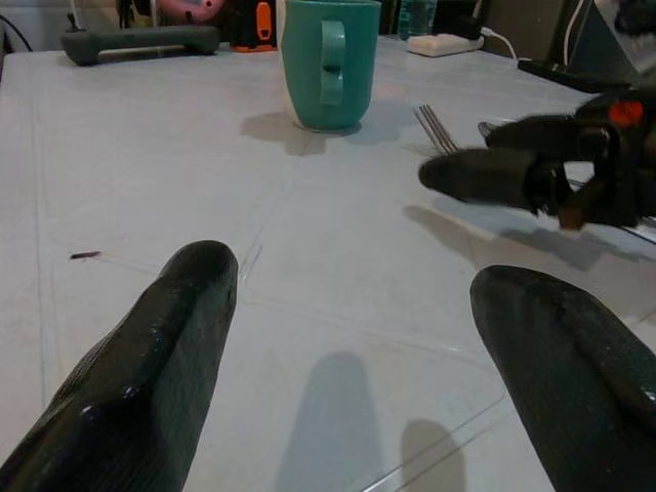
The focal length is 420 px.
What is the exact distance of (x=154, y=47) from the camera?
0.61 metres

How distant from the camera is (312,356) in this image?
15.0 cm

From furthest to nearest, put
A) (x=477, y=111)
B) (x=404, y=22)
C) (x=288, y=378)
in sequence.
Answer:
1. (x=404, y=22)
2. (x=477, y=111)
3. (x=288, y=378)

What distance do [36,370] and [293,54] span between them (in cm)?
25.9

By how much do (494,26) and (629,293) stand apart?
32.08 inches

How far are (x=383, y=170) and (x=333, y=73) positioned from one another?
7.7 cm

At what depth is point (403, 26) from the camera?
0.82 meters

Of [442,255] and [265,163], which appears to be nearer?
[442,255]

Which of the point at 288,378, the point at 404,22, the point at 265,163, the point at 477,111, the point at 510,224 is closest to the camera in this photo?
the point at 288,378

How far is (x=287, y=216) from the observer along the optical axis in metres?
0.23

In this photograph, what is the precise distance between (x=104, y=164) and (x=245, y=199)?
0.366ft

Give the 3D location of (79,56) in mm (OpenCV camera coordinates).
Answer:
(-309, -232, 506)

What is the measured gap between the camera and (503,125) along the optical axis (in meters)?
0.24

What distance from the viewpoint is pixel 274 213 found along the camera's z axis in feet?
0.76

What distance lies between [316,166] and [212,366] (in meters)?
0.22

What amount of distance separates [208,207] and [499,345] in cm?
18.3

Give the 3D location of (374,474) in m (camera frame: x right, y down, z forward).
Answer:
(0.012, 0.064, 0.116)

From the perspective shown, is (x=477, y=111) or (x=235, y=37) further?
(x=235, y=37)

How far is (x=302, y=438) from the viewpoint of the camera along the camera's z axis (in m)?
0.12

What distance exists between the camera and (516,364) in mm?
85

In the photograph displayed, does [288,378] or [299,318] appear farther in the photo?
[299,318]

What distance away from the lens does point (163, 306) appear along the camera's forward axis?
0.225 feet

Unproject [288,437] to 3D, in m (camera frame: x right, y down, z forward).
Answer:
(-0.013, 0.057, 0.124)
